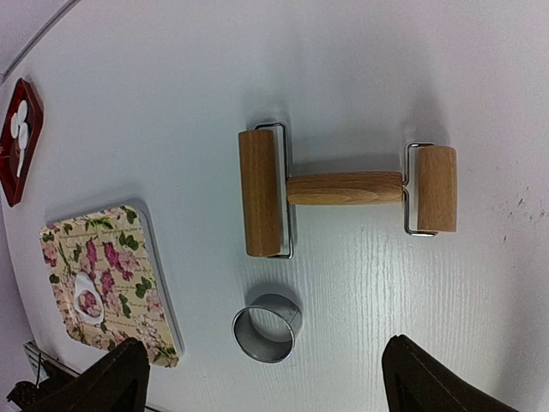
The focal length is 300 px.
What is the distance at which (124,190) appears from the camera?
0.333 meters

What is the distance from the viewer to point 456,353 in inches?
8.42

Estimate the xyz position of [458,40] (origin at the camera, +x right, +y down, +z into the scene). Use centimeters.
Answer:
(15.7, -13.7, 18.3)

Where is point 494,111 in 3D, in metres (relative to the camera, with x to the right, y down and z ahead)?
(0.182, -0.077, 0.182)

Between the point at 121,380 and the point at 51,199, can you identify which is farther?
the point at 51,199

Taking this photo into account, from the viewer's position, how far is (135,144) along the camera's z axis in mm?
317

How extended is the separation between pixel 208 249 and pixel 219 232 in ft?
0.076

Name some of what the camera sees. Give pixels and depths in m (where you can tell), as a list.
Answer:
- double-ended roller (343, 190): 0.212 m
- floral tray (129, 249): 0.337 m
- ring (267, 328)
- dough (87, 297): 0.394 m

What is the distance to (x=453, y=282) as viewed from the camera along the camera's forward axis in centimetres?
21.1

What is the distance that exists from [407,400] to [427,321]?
0.581 ft

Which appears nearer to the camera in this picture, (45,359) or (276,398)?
(276,398)

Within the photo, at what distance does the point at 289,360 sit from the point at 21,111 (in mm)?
641

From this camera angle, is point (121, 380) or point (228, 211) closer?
point (121, 380)

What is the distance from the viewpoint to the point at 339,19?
218 millimetres

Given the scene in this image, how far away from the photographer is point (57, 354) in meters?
0.510

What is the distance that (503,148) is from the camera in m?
0.183

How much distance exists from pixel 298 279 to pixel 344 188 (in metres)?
0.099

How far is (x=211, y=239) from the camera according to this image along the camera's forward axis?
0.293 m
